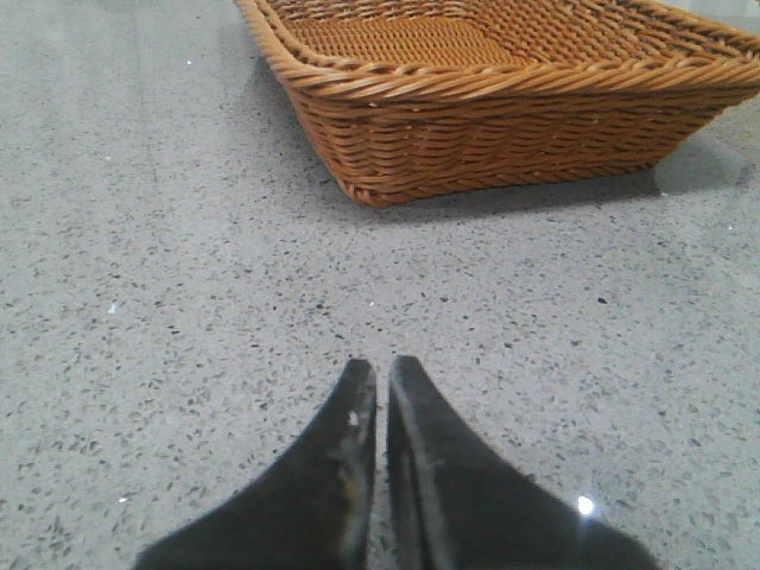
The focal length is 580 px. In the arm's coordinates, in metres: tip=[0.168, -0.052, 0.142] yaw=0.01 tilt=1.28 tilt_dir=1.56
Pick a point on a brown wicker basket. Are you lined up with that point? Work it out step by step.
Brown wicker basket: pixel (423, 97)
Going straight down, the gripper lands at: (362, 530)
Error right in the image ≈ 0.013 m
Error up in the image ≈ 0.125 m
Image right, in the arm's axes = (cos(yaw), sin(yaw)) = (cos(0.01), sin(0.01)) = (1.000, 0.010)
Image up, in the arm's axes = (-sin(yaw), cos(yaw)) = (-0.010, 1.000)
Move = error right × image right + error up × image up = 0.013 × (1.000, 0.010) + 0.125 × (-0.010, 1.000) = (0.012, 0.125) m
Target = tip + move = (0.168, -0.052) + (0.012, 0.125) = (0.180, 0.073) m
Length of the move = √(0.012² + 0.125²) = 0.126 m
Lined up (within 0.02 m)? 0.126 ≥ 0.02, so no
